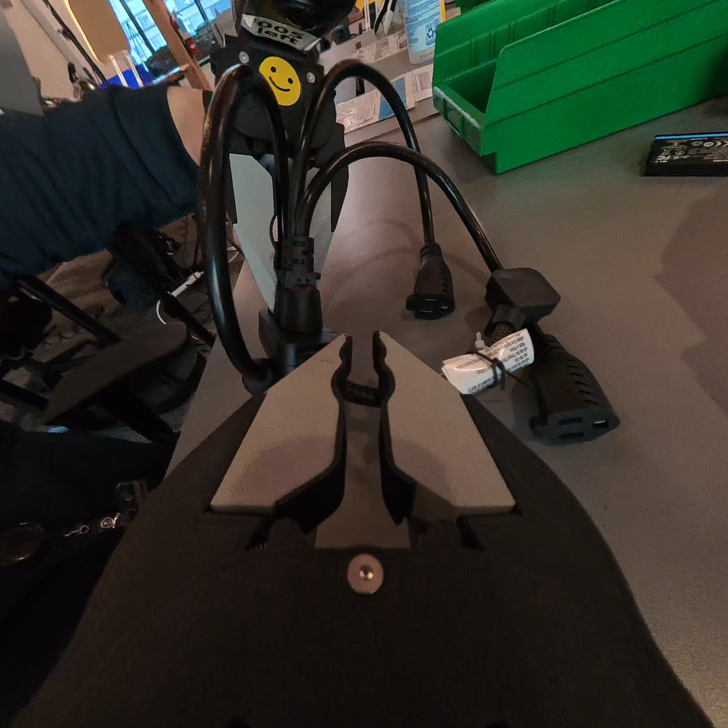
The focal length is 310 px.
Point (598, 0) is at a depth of 14.2in.
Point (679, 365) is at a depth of 6.5in.
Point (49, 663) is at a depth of 8.8in.
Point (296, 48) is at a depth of 7.3in.
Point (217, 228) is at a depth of 4.2in.
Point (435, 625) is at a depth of 1.7in.
